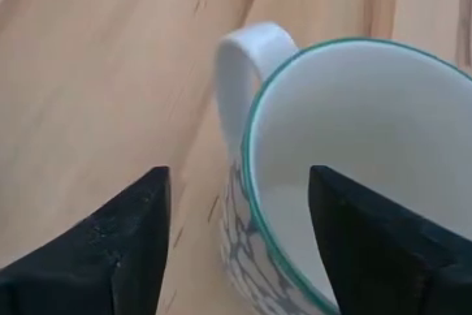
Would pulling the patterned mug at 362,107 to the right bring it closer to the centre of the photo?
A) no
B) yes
A)
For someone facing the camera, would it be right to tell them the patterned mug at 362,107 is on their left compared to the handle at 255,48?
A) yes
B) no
A)
